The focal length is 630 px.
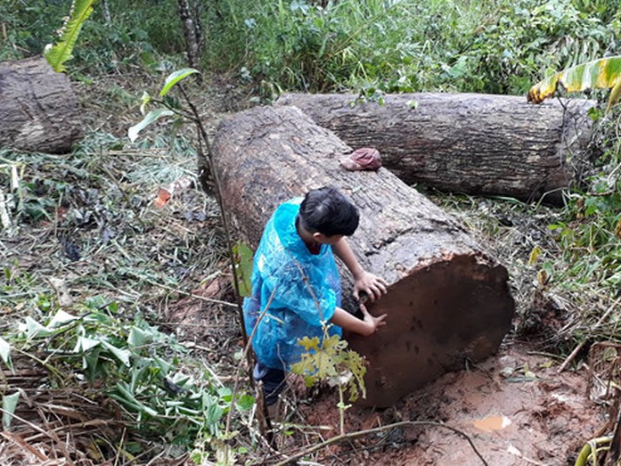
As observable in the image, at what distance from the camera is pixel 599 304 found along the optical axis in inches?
126

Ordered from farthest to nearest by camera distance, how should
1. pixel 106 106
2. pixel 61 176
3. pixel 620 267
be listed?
1. pixel 106 106
2. pixel 61 176
3. pixel 620 267

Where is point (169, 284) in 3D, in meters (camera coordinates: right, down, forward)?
(-0.89, 0.33, 3.95)

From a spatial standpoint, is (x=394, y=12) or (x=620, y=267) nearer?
(x=620, y=267)

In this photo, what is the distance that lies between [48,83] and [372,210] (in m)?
3.69

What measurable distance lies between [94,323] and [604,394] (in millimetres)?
2093

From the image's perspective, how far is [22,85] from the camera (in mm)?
5277

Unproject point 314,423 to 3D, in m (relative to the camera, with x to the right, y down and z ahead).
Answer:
(0.01, 0.85, 2.81)

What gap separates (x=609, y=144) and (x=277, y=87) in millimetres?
3298

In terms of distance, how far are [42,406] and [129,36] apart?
6070mm

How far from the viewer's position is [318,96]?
536cm

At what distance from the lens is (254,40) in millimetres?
6916

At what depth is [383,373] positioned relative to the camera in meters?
2.75

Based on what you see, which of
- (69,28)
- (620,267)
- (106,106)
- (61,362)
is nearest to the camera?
(69,28)

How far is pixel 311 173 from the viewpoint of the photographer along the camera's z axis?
3414mm

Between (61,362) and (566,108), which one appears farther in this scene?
(566,108)

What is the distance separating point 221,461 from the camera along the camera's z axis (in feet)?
5.37

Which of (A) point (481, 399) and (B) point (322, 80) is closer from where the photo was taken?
(A) point (481, 399)

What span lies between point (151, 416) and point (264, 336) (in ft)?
2.39

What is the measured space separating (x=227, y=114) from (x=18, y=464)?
4916mm

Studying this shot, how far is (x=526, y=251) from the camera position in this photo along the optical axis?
3.98 meters

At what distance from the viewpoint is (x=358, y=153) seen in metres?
3.45

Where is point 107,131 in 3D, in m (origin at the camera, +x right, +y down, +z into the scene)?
(-1.91, -0.95, 5.81)
